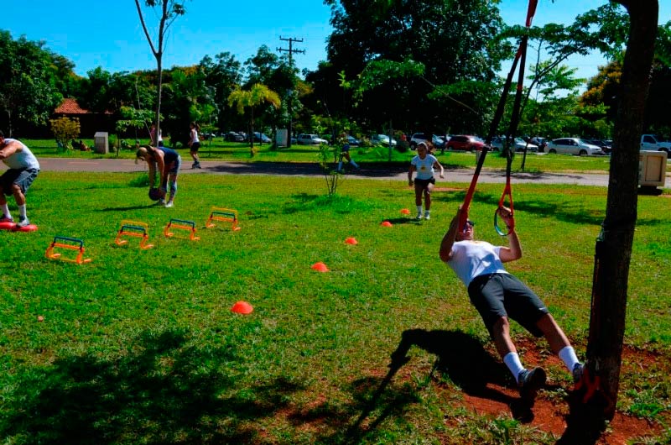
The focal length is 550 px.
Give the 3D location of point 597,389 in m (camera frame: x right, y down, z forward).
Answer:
(1.79, 1.14, 3.73)

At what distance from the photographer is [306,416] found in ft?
12.5

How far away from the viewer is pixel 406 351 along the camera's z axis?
4855 millimetres

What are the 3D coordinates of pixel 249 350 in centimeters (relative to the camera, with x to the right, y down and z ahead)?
(-75, 112, 479)

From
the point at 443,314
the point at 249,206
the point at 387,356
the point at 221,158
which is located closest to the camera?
the point at 387,356

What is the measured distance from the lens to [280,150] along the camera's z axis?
46250 millimetres

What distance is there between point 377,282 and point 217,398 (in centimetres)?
328

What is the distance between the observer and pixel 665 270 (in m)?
7.64

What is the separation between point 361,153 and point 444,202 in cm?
296

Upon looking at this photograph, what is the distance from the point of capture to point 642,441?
11.7ft

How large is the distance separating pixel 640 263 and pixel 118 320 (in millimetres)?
7194

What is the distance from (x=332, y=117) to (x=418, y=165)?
3701 millimetres

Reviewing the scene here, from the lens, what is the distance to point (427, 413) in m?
3.86

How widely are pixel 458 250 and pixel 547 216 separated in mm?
8562

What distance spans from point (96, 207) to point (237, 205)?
3194 millimetres

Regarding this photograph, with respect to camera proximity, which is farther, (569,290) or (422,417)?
(569,290)

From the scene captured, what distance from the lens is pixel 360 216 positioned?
1202cm

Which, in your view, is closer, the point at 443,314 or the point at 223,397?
the point at 223,397

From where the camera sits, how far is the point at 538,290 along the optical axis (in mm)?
6723

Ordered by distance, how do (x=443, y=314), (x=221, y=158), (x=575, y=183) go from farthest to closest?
(x=221, y=158) > (x=575, y=183) > (x=443, y=314)

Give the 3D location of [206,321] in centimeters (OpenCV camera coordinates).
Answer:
(-128, 99, 544)

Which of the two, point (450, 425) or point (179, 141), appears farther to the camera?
point (179, 141)

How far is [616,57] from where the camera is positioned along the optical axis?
1562 centimetres
